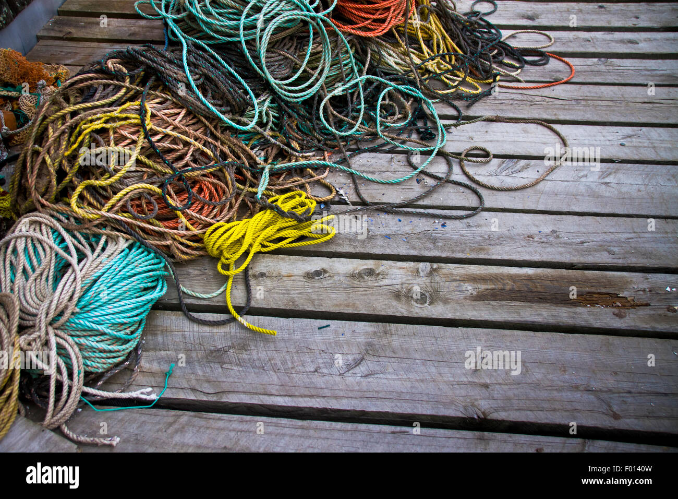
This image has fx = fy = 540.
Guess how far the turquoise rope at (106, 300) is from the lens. 1.06 metres.
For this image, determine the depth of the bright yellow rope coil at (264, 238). 1.23 metres.
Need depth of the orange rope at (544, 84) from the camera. 1.74 metres.
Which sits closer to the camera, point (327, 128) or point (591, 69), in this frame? Point (327, 128).
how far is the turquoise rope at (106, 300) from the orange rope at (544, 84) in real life 1.45 metres.
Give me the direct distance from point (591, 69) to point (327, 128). 0.97 metres.
